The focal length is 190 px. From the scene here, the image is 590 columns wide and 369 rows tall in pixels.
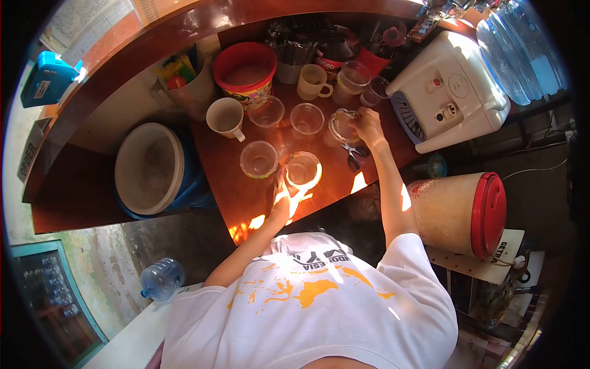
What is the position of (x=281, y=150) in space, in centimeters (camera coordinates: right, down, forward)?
(-3.4, -8.6, 55.8)

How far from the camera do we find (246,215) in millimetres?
534

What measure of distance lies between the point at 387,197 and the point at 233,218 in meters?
0.415

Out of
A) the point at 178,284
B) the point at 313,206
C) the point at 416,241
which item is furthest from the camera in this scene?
the point at 178,284

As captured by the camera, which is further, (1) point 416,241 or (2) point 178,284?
(2) point 178,284

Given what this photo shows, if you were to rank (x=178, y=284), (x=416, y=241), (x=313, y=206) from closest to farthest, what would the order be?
(x=416, y=241)
(x=313, y=206)
(x=178, y=284)

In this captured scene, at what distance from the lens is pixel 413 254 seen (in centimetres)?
25.2

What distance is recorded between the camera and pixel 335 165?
585 mm

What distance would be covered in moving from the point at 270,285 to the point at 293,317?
0.227 feet

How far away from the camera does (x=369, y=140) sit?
0.390 metres

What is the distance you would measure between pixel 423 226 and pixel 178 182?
0.762m

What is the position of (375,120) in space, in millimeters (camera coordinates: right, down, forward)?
(191, -138, 395)

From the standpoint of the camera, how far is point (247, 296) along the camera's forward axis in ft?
0.677

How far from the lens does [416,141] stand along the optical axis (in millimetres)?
592

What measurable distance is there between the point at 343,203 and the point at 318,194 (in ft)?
2.007

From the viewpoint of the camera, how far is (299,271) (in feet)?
0.951

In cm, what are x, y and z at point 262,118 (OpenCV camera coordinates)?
(-9.4, -18.4, 54.6)

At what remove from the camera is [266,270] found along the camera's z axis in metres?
0.267

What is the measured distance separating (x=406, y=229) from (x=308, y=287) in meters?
0.235

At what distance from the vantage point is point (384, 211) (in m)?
0.382

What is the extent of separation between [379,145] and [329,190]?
0.244m
